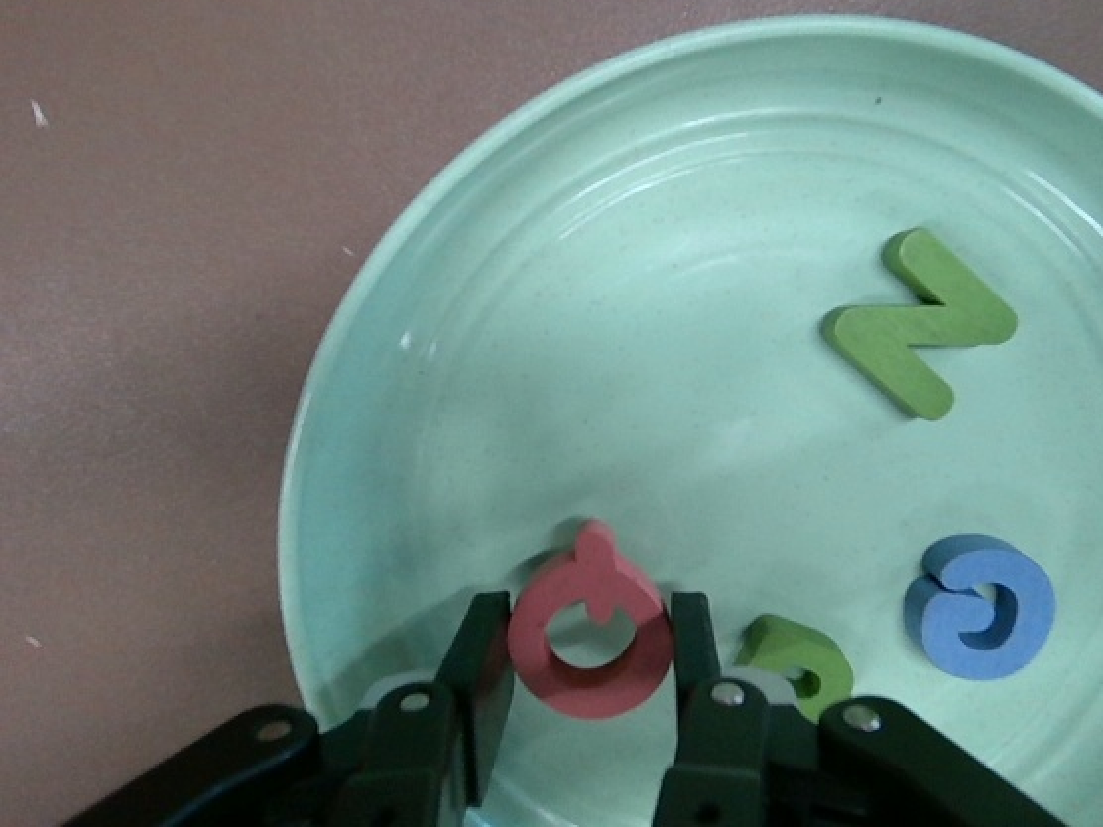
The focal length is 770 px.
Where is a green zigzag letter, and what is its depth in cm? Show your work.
Pixel: (921, 324)
Edge pixels: (871, 380), (969, 268)
Size in the image = √((969 − 871)² + (380 − 268)²) = 149 px
Physical size ≈ 3.0 cm
Depth = focal length × physical size / size in the image = 770 × 3.0 / 149 = 15.5 cm
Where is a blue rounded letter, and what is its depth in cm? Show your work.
Pixel: (980, 605)
Edge pixels: (919, 579), (1045, 642)
Size in the image = √((1045 − 919)² + (642 − 579)²) = 141 px
Physical size ≈ 3.1 cm
Depth = focal length × physical size / size in the image = 770 × 3.1 / 141 = 16.9 cm
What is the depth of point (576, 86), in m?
0.127
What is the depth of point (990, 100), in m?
0.140
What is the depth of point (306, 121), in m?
0.152
